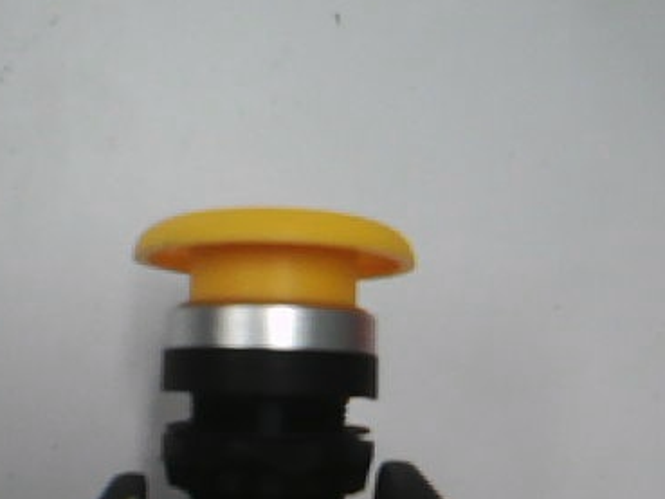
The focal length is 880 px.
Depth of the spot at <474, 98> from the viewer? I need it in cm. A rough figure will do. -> 16 cm
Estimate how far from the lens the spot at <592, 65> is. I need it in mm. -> 168 mm
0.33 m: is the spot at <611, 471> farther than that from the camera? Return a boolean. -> false
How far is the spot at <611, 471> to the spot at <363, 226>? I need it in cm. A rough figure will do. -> 9 cm
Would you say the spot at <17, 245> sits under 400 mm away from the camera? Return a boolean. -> true
